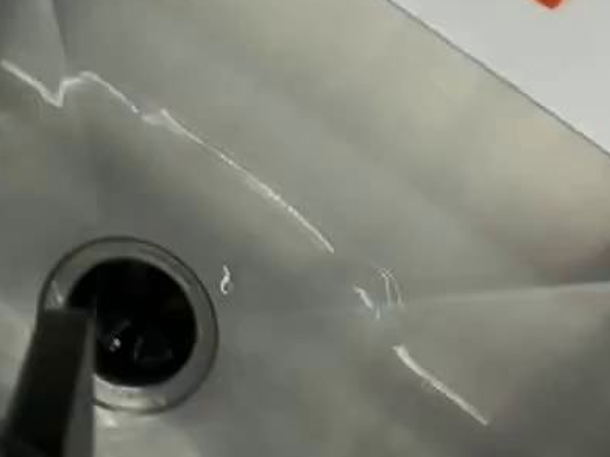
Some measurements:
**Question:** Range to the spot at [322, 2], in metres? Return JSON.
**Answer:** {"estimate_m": 0.651}

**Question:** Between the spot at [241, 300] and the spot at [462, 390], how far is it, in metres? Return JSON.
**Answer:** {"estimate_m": 0.143}

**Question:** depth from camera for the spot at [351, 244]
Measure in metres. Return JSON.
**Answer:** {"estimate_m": 0.686}

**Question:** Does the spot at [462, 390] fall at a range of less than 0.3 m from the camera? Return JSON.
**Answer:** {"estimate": false}

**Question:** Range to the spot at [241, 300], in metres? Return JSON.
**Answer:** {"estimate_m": 0.709}

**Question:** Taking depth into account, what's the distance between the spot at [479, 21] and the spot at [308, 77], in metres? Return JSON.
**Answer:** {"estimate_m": 0.212}

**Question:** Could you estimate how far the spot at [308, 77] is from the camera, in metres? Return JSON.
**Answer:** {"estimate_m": 0.665}

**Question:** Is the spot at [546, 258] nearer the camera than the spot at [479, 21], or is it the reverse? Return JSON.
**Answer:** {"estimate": "spot at [479, 21]"}

